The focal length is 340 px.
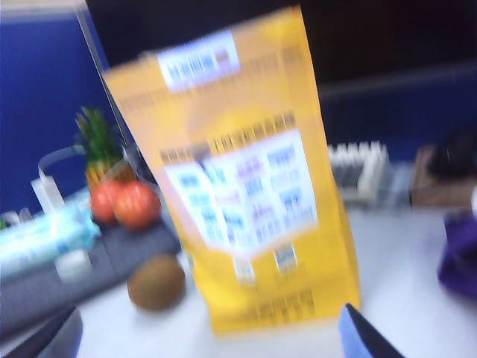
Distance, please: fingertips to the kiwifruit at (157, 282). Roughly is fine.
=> Around 34 centimeters.
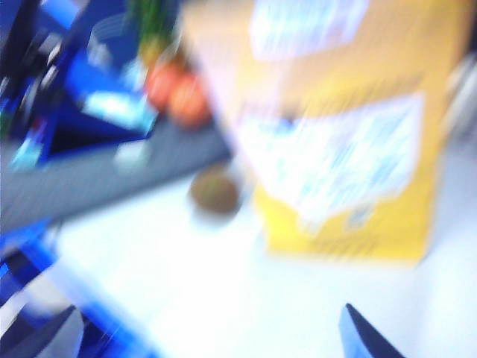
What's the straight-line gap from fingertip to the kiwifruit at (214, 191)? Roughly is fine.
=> Around 32 centimeters.
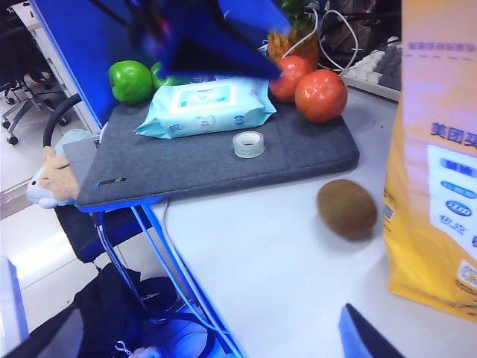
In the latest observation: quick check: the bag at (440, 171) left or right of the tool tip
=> Right.
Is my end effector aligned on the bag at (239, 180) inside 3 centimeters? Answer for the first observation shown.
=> Nope.
